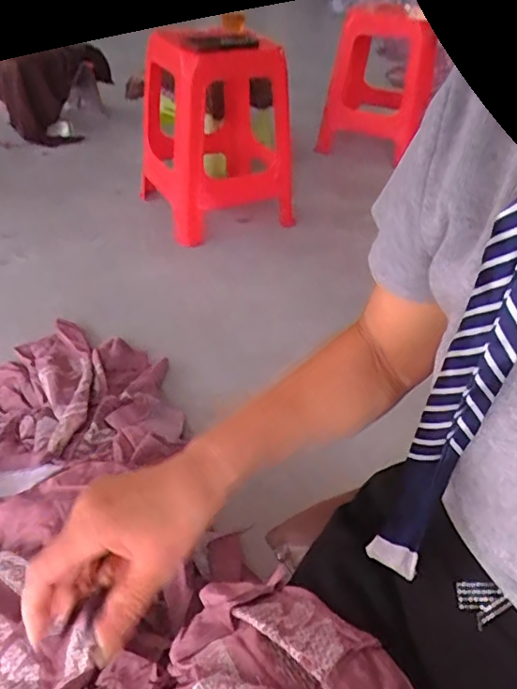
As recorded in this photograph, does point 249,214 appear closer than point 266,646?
No

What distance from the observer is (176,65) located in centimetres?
119.1

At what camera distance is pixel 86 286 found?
1.211 m

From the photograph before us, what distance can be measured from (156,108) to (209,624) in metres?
1.368

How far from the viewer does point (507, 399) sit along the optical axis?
25.5cm

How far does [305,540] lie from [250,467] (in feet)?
0.873

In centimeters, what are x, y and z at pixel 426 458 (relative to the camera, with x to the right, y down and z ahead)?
(9.0, 6.1, 29.5)

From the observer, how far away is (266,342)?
51.00 inches

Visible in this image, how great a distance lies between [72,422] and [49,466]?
5.51 inches

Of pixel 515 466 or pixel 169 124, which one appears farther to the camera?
pixel 169 124

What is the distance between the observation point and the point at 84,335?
3.490ft

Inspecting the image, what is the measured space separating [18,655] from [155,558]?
25.7cm

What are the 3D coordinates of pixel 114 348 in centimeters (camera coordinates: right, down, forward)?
(-26.2, 0.8, 100.7)

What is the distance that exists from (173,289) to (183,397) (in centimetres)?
35.3

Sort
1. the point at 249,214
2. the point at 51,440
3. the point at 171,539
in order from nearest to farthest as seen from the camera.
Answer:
the point at 171,539 → the point at 51,440 → the point at 249,214

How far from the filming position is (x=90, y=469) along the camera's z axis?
66.6 centimetres

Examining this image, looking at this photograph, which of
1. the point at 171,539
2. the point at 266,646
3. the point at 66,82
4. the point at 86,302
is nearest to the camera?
the point at 171,539

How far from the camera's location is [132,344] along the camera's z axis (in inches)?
41.74

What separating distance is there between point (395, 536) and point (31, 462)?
52.3 centimetres

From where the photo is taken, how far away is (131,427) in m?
0.803

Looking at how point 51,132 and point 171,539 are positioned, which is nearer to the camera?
point 171,539

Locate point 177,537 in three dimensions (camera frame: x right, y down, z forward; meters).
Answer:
(-0.046, 0.110, 0.314)

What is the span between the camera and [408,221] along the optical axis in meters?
0.293
